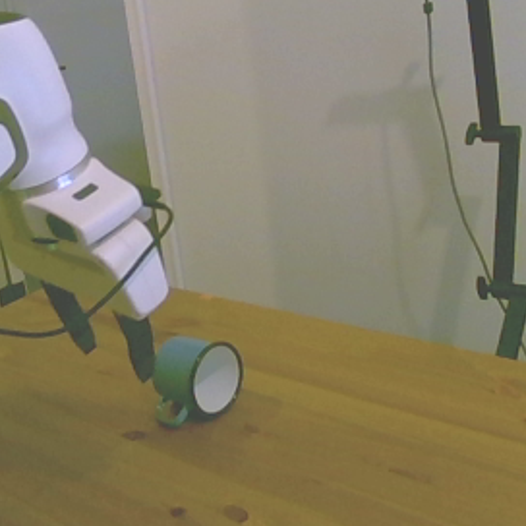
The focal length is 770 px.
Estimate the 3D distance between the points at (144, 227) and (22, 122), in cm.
12.8
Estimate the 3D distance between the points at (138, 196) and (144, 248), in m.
0.042
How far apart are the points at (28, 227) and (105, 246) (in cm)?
7.3
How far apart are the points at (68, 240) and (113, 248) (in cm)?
3.8
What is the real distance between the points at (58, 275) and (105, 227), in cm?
12.0
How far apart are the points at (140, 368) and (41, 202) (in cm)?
19.1
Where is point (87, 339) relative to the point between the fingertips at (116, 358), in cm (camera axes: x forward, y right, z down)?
2.3, -3.1, -1.4
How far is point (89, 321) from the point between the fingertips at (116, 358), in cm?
4.8
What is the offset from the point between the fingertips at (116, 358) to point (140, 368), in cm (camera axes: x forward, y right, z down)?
-4.6, 2.6, -0.2
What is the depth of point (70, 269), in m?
0.671
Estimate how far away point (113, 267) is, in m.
0.602
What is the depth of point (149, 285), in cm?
62.3
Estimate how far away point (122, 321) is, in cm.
66.9
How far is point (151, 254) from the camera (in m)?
0.623
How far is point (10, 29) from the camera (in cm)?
57.2
